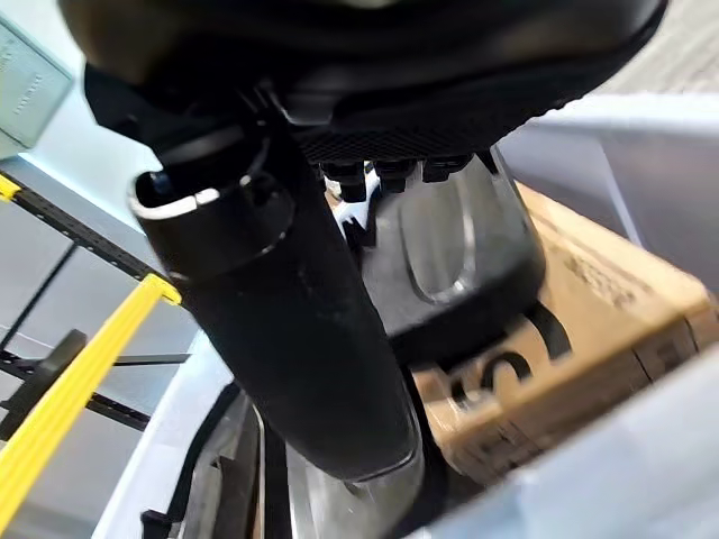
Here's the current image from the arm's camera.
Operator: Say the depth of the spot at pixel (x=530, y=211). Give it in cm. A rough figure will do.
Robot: 23 centimeters
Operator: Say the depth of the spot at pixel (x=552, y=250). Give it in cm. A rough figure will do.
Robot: 20 centimeters
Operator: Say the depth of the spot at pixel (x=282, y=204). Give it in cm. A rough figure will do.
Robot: 6 centimeters
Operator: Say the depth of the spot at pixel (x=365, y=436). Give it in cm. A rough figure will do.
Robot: 9 centimeters
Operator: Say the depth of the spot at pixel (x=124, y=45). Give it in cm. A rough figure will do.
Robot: 4 centimeters
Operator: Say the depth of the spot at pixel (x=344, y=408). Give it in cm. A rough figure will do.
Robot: 8 centimeters
